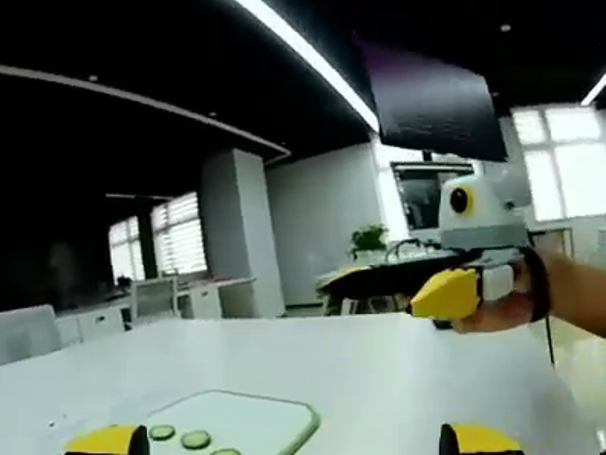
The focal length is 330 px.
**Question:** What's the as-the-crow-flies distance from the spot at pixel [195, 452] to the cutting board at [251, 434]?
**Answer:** Approx. 6.2 cm

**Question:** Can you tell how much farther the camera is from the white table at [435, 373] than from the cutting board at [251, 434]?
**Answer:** Approx. 9.5 cm

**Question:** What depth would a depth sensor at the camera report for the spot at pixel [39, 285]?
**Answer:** Approx. 289.7 cm

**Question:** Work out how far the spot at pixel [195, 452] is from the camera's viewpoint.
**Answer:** Approx. 24.1 cm

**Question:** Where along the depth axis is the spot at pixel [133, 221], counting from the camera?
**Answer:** Approx. 481.5 cm

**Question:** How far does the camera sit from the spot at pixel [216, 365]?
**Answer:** Approx. 53.7 cm

